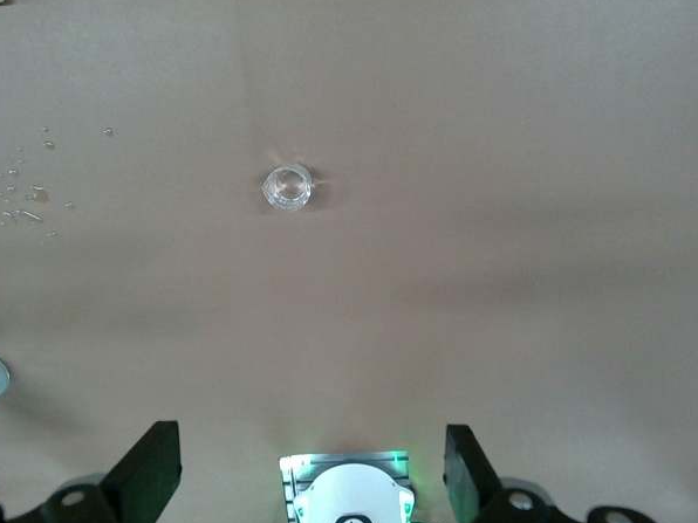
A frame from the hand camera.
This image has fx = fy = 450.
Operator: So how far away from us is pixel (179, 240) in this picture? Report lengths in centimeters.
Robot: 57.5
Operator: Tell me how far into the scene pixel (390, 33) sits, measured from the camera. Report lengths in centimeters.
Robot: 49.6
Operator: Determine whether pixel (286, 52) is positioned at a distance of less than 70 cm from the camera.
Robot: yes
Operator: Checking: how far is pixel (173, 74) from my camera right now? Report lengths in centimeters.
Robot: 50.9
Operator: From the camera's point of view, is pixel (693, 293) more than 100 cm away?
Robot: no
